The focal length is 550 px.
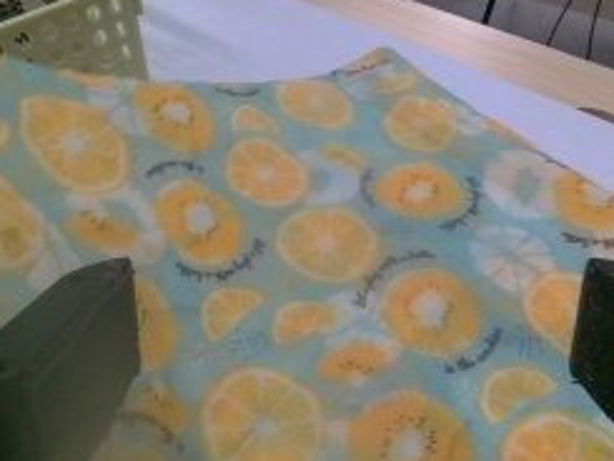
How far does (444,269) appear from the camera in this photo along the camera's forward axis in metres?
0.265

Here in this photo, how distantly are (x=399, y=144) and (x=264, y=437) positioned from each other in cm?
19.7

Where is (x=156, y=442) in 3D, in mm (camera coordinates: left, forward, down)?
(57, 204, 81)

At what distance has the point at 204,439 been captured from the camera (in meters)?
0.207

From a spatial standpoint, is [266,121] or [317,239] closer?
[317,239]

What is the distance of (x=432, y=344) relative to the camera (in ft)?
0.772

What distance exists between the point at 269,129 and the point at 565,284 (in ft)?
0.621

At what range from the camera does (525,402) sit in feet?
0.708

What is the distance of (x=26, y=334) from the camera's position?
71mm

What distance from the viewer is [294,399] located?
8.62 inches

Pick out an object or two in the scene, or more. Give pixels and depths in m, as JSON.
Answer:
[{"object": "fabric", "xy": [327, 236], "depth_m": 0.282}]

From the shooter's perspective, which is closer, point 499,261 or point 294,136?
point 499,261

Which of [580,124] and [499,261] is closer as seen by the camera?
[499,261]

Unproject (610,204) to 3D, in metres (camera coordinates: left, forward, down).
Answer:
(-0.162, 0.291, -0.014)

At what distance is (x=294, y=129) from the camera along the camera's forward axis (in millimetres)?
343

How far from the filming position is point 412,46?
0.416m

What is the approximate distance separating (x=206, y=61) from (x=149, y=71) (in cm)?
4.3

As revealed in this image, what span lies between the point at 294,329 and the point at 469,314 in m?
0.080
